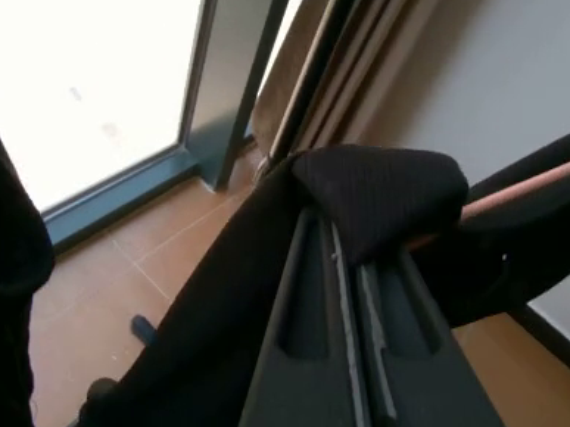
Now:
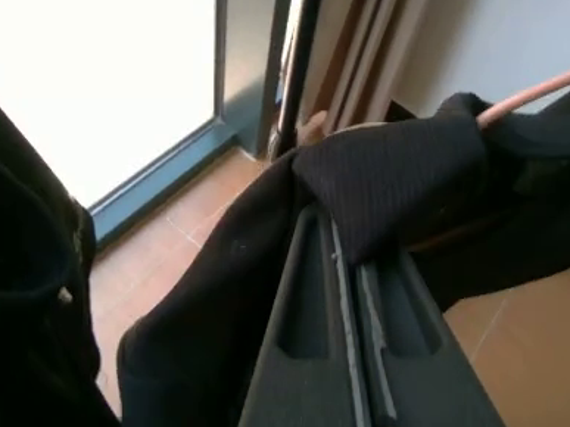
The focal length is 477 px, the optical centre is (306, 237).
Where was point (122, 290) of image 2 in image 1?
[55, 313]
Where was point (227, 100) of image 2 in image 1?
[194, 127]
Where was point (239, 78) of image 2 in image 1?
[210, 106]
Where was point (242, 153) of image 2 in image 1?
[202, 185]
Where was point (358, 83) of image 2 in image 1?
[327, 130]
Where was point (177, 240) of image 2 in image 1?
[121, 265]
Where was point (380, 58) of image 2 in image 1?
[352, 110]
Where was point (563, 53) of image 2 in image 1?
[521, 130]
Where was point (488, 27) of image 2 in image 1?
[455, 96]
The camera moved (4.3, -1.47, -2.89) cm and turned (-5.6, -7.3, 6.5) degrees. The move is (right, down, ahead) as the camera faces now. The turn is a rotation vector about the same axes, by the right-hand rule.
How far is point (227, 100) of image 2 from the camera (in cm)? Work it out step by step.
In image 1: (194, 127)
Lens distortion: small
With the camera's turn undone = (194, 127) rotated by (5.6, 7.3, -6.5) degrees = (240, 90)
Shift in x = 240 - 227 = 13 px
Pixels from centre = 240 - 306 = -66 px
Depth = (focal length * move right - pixels from centre * move ahead) / shift = (477 * 4.3 - (-66) * (-2.89)) / 13 = (2051.1 - 190.74) / 13 = 1860.36 / 13 = 143.1 cm
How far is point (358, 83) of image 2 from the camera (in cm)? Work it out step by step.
In image 1: (327, 130)
Lens distortion: small
With the camera's turn undone = (327, 130) rotated by (5.6, 7.3, -6.5) degrees = (374, 73)
Shift in x = 374 - 358 = 16 px
Pixels from centre = 374 - 306 = 68 px
Depth = (focal length * move right - pixels from centre * move ahead) / shift = (477 * 4.3 - 68 * (-2.89)) / 16 = (2051.1 - (-196.52)) / 16 = 2247.62 / 16 = 140.5 cm
